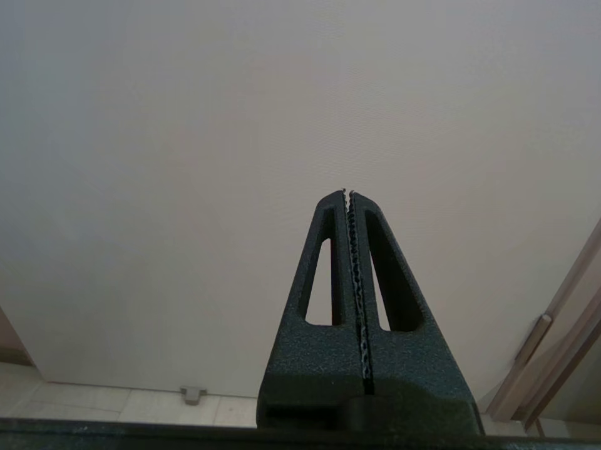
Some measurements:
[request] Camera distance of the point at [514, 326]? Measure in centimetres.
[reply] 64.4
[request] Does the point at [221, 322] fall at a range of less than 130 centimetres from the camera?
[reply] yes
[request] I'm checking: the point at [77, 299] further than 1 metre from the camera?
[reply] no
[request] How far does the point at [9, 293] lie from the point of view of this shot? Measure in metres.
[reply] 0.709
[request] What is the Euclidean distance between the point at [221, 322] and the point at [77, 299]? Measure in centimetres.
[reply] 25.1
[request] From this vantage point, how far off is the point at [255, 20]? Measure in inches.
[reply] 16.2
